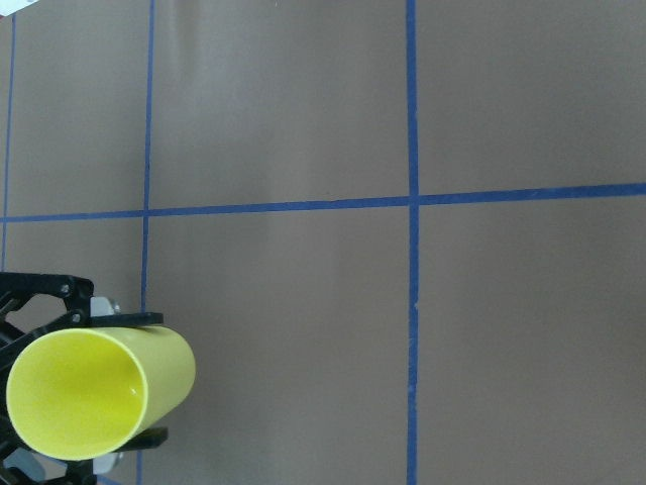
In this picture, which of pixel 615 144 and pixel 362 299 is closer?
pixel 615 144

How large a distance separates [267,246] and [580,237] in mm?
324

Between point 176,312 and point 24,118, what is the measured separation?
0.52m

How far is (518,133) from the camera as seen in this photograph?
0.41 m

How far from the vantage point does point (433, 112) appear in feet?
1.49

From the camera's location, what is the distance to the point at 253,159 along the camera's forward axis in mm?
566

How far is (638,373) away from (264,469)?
39.5cm

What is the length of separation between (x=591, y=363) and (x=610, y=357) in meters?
0.01

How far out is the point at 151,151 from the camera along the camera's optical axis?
66.3 centimetres

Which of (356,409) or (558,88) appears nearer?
(558,88)

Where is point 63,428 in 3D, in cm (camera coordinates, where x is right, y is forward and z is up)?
(-15.3, 27.2, -11.0)

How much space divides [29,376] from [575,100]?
1.468 feet

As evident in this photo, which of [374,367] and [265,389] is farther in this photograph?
[265,389]

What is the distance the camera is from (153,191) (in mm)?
657

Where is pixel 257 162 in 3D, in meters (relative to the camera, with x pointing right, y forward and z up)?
(-0.079, 0.563, 0.095)

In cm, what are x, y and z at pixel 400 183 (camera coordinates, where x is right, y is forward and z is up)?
(7.7, 46.9, 5.8)

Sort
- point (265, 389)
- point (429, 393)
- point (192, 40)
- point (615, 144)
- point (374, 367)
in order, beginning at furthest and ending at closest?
point (192, 40) > point (265, 389) > point (374, 367) > point (429, 393) > point (615, 144)

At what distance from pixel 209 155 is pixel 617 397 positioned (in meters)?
0.51

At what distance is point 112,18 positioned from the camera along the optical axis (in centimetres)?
72.4

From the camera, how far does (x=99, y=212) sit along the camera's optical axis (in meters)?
0.72

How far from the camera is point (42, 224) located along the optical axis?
798 millimetres

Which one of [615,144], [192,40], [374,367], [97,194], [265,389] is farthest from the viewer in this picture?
[97,194]

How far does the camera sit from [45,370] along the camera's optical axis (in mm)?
276
